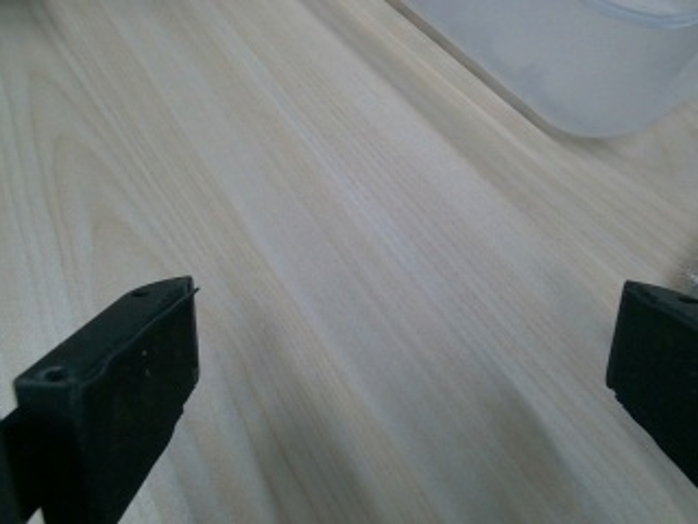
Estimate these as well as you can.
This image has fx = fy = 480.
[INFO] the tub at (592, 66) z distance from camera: 14 centimeters
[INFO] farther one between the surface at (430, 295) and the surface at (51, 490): The surface at (430, 295)
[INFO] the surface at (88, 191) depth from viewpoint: 16 centimeters
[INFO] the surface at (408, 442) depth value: 12 centimeters
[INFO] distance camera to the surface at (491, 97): 18 centimeters
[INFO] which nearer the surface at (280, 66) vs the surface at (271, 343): The surface at (271, 343)
